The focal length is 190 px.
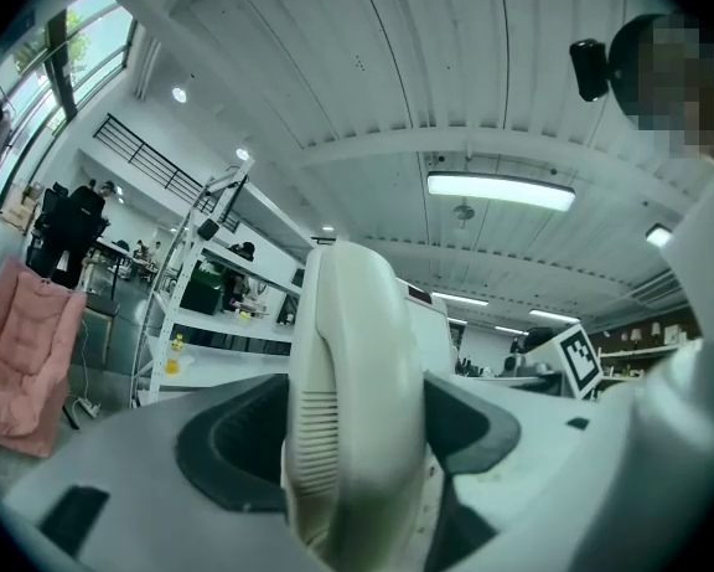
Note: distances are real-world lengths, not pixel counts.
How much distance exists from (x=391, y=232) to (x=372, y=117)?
6.196 feet

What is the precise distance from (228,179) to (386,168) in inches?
59.17

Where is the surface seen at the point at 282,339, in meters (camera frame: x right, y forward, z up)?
(-0.612, 1.437, -0.441)

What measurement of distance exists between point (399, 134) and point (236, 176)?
1.293 metres

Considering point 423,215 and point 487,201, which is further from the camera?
point 423,215

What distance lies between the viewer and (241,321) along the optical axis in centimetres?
128.8

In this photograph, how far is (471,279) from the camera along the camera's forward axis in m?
3.573

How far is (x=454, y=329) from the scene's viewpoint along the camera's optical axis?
6.003 m

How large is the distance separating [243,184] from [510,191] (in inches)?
72.08

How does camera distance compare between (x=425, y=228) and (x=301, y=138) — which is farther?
(x=425, y=228)

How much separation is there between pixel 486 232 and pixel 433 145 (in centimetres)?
151.7

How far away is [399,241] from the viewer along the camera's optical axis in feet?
10.351

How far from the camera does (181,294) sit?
0.731 metres

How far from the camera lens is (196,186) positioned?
4512mm

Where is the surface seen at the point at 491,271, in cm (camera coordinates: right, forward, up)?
(241.4, 294.1, 25.4)

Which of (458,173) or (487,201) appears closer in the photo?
(458,173)

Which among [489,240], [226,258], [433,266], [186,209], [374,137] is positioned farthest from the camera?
[186,209]

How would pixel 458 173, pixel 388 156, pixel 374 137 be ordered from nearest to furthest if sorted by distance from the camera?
pixel 458 173, pixel 374 137, pixel 388 156

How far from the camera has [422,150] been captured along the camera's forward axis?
4.051 ft

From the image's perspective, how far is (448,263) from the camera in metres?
3.250

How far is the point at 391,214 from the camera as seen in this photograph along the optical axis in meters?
2.505

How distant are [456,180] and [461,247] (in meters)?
1.678

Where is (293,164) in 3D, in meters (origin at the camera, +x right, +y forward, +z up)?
(-0.688, 1.736, 1.318)
